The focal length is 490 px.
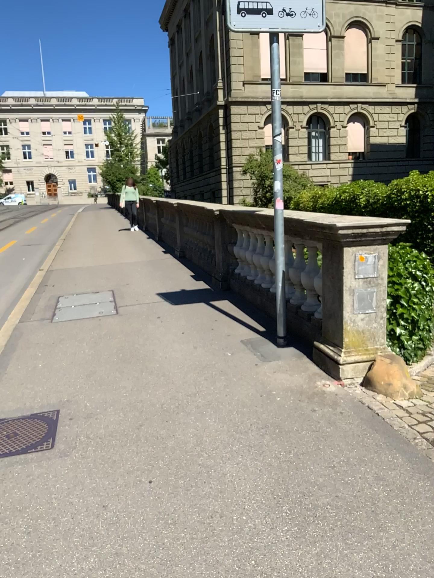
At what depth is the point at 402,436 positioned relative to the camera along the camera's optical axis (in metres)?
2.58

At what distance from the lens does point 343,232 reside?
320cm

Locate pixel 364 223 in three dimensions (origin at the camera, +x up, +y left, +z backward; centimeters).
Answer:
(42, -97, -321)

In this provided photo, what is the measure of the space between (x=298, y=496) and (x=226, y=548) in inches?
17.1

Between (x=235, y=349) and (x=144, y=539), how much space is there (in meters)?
2.21

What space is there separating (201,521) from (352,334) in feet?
5.70

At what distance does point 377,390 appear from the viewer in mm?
3148

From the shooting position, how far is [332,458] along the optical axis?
241cm

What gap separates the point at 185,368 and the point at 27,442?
129 cm

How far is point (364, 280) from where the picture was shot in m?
3.29

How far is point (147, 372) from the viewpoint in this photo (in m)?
3.62

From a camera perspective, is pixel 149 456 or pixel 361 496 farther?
pixel 149 456

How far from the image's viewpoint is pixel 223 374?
3520 mm

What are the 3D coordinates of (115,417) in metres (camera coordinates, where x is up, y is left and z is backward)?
(-0.79, 0.62, -2.95)

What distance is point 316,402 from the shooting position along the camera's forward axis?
3016 mm

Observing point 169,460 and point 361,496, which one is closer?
point 361,496

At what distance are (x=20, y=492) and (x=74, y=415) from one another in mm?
734

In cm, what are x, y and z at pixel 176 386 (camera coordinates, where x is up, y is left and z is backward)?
(-69, 29, -337)

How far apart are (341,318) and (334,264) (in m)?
0.46

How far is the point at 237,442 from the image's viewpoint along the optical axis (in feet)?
8.55
